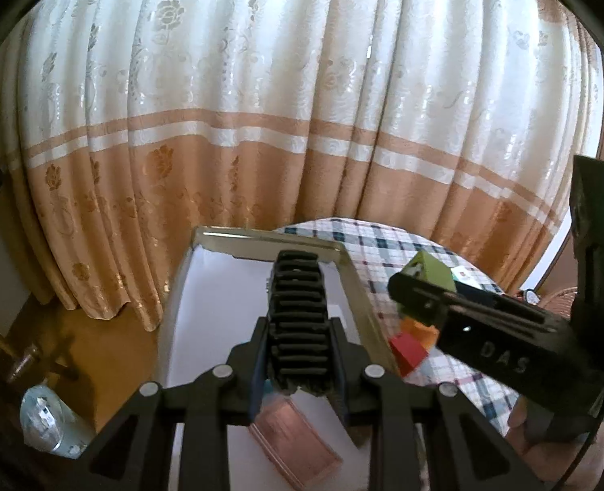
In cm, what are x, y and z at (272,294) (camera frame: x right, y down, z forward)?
(-1.4, 2.3, 11.3)

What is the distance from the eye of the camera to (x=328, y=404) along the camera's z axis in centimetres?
18.3

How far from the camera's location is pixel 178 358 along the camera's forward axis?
0.182 meters

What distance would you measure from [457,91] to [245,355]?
0.537 metres

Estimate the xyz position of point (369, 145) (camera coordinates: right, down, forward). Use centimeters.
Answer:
(13.0, -19.4, 43.6)

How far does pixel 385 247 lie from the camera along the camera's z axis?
16.53 inches

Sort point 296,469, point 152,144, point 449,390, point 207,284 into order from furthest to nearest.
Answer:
point 152,144 → point 207,284 → point 296,469 → point 449,390

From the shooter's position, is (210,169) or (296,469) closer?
(296,469)

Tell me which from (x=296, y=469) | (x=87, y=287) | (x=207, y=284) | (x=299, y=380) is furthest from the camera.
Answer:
(x=87, y=287)

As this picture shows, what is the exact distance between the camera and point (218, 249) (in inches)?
11.99

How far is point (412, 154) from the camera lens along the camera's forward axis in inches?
17.50

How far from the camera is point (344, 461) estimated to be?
139mm

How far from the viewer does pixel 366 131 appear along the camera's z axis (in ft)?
1.378

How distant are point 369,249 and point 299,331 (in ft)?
1.072

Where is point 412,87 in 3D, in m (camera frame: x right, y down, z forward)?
(0.205, -0.300, 0.359)

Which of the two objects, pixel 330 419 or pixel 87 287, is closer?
pixel 330 419

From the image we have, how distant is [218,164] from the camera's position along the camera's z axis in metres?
0.426

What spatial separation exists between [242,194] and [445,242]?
0.521 metres

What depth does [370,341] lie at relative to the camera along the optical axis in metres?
0.228

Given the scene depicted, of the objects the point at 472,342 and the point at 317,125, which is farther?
the point at 317,125

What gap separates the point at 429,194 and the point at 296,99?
32.3 centimetres

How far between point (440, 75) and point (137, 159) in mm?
637

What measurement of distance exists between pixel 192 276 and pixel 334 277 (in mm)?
179
